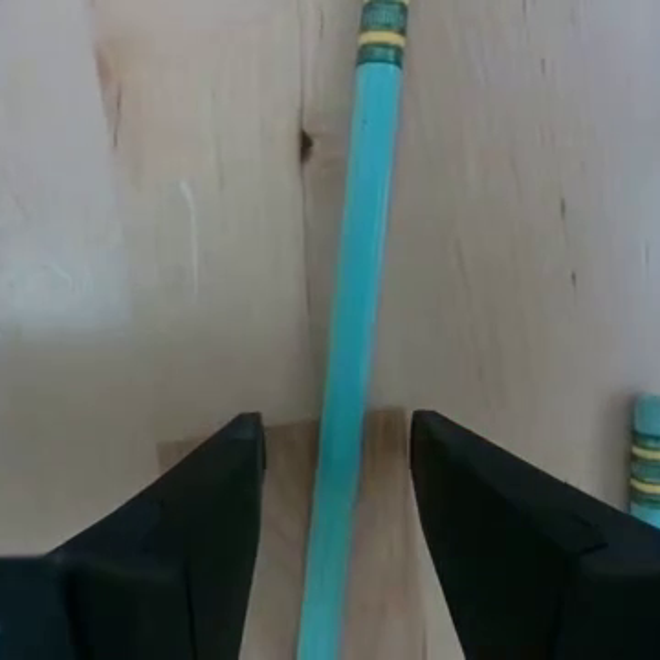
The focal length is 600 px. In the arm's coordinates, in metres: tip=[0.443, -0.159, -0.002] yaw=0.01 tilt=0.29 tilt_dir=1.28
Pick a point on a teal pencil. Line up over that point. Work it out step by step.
Teal pencil: at (354, 275)
Where the gripper would land: (332, 439)
Error right in the picture ≈ 0.002 m
Error up in the picture ≈ 0.030 m
Picture right, in the arm's axes = (cos(yaw), sin(yaw)) = (cos(0.01), sin(0.01)) = (1.000, 0.010)
Picture up, in the arm's axes = (-sin(yaw), cos(yaw)) = (-0.010, 1.000)
Move = error right × picture right + error up × picture up = 0.002 × (1.000, 0.010) + 0.030 × (-0.010, 1.000) = (0.002, 0.030) m
New position = tip + move = (0.443, -0.159) + (0.002, 0.030) = (0.445, -0.129) m
Distance to move = √(0.002² + 0.030²) = 0.030 m
Lined up to begin with (within 0.02 m)? 0.030 ≥ 0.02, so no
